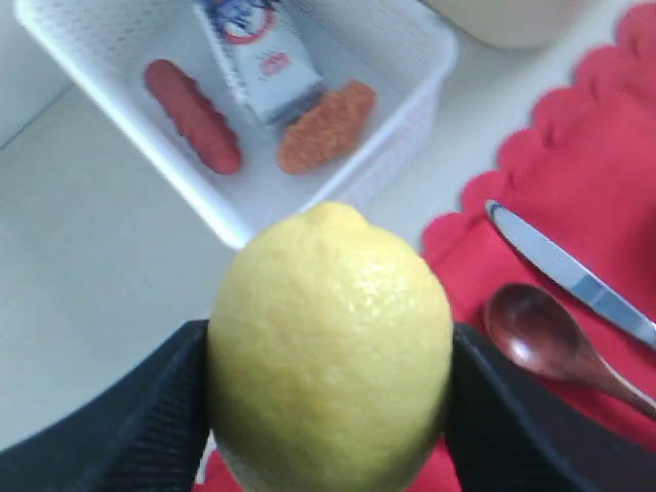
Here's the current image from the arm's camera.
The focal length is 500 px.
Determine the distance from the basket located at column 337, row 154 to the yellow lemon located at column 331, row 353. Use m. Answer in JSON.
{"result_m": 0.224}
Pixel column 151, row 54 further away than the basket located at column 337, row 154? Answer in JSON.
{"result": true}
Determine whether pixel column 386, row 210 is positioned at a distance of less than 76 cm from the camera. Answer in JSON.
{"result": true}
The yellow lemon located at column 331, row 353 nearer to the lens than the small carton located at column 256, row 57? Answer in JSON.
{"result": true}
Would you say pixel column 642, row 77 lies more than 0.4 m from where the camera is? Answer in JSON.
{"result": false}
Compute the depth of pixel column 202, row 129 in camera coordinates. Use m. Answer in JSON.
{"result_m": 0.314}
